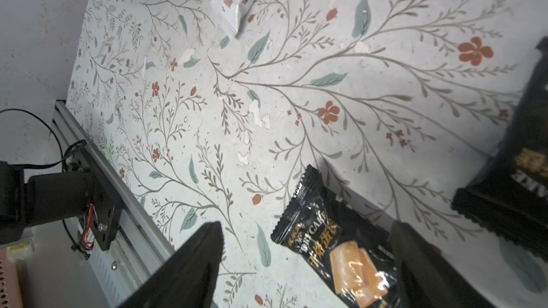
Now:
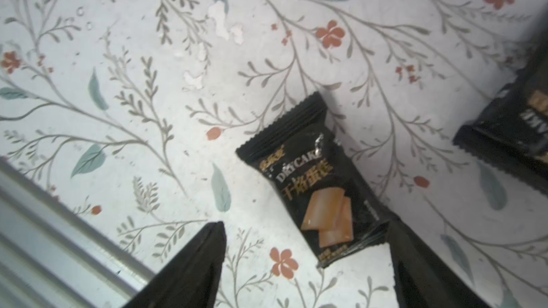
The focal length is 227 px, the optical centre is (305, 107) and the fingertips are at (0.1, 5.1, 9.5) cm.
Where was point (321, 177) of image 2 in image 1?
[332, 236]
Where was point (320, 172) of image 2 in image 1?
[330, 232]
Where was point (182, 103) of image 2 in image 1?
[237, 176]
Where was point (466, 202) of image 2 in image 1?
[491, 277]
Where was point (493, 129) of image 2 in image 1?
[490, 193]
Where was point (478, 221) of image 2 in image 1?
[513, 303]
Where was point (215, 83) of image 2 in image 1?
[255, 160]
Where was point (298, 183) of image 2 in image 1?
[316, 248]
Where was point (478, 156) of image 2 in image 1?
[480, 223]
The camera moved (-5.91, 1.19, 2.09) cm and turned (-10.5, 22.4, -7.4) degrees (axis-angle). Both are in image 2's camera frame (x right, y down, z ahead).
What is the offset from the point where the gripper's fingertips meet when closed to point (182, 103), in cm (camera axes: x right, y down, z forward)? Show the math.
Same point in image 1: (237, 176)
Lens distortion: small
Corrected for the turn = (237, 176) rotated by (10.5, -22.4, 7.4) degrees = (118, 125)
Parallax in x = 118 - 182 = -64 px
Pixels from centre = 118 - 305 = -187 px
Depth = (focal length * move right - pixels from centre * move ahead) / parallax = (227 * (-5.91) - (-187) * 2.09) / (-64) = (-1341.57 - (-390.83)) / (-64) = -950.74 / (-64) = 14.9 cm
Right of the camera = (x - centre x) * depth / focal length = (182 - 305) * 14.9 / 227 = -8.1 cm
Down from the camera = (y - centre y) * depth / focal length = (103 - 107) * 14.9 / 227 = -0.3 cm
From the fingertips = (right, down, depth) - fingertips = (-8.1, -0.3, 14.9) - (0.1, 5.1, 9.5) = (-8.2, -5.4, 5.4) cm
Is that point where the fingertips would close? no
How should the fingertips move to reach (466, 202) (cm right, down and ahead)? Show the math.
Same point in image 1: (491, 277)
Lens distortion: small
Corrected for the turn = (491, 277) rotated by (10.5, -22.4, 7.4) degrees = (350, 209)
Parallax in x = 350 - 466 = -116 px
Pixels from centre = 350 - 305 = 45 px
Depth = (focal length * move right - pixels from centre * move ahead) / parallax = (227 * (-5.91) - 45 * 2.09) / (-116) = (-1341.57 - 94.05) / (-116) = -1435.62 / (-116) = 12.4 cm
Right of the camera ~ 8.8 cm
Down from the camera ~ 4.8 cm
From the fingertips = (right, down, depth) - fingertips = (8.8, 4.8, 12.4) - (0.1, 5.1, 9.5) = (8.7, -0.3, 2.9) cm
Is that point where the fingertips would close? no
